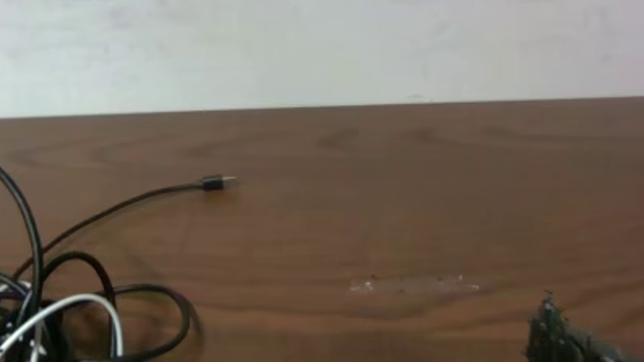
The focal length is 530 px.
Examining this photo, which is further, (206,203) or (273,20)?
(273,20)

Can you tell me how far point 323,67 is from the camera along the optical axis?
58.9 cm

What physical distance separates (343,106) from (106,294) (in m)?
0.360

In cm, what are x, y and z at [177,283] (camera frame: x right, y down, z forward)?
(-10.1, 7.1, 35.7)

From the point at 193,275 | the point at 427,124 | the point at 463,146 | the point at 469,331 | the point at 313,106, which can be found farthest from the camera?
the point at 313,106

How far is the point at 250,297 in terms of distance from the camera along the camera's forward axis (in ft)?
1.137

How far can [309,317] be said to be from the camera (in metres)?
0.332

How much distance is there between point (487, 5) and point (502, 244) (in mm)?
285

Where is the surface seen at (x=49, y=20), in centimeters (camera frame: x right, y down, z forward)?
(-30.2, -17.9, 55.1)

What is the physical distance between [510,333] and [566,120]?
32.4cm

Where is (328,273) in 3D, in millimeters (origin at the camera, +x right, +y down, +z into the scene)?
(3, 64, 367)

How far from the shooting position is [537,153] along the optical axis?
20.23 inches

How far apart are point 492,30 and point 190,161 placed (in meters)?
0.343

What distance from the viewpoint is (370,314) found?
335mm

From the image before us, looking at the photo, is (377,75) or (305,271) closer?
(305,271)

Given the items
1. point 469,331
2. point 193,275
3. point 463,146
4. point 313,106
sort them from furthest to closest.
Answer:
point 313,106 → point 463,146 → point 193,275 → point 469,331

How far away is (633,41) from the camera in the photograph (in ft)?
1.962

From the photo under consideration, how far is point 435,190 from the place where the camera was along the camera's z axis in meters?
0.459

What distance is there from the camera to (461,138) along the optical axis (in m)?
0.542

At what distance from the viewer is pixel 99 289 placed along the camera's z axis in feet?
1.150

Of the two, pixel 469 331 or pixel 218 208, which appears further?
pixel 218 208

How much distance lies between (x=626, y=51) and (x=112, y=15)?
1.803 ft

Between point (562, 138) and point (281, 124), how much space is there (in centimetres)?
27.7
